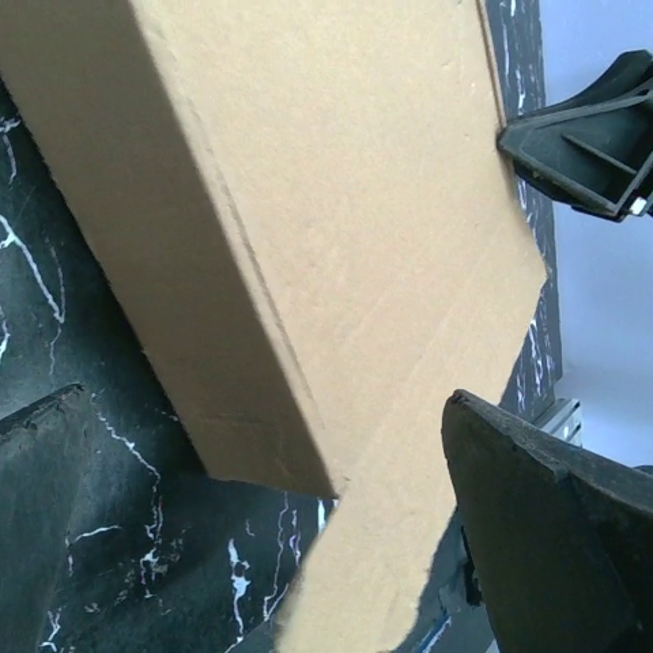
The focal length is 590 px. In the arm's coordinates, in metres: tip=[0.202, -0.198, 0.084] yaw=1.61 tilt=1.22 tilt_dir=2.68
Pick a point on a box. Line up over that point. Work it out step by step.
Box: at (263, 132)
Going straight down, the gripper lands at: (92, 397)
Error right in the image ≈ 0.008 m
Error up in the image ≈ 0.076 m
Image right, in the arm's axes = (cos(yaw), sin(yaw)) = (cos(1.61), sin(1.61)) = (-0.039, 0.999)
Image up, in the arm's axes = (-sin(yaw), cos(yaw)) = (-0.999, -0.039)
Move = error right × image right + error up × image up = 0.008 × (-0.039, 0.999) + 0.076 × (-0.999, -0.039) = (-0.076, 0.005) m
Goal = tip + move = (0.202, -0.198) + (-0.076, 0.005) = (0.126, -0.193) m
Distance to move = √((-0.076)² + 0.005²) = 0.076 m
Already lined up (within 0.02 m)? 0.076 ≥ 0.02, so no
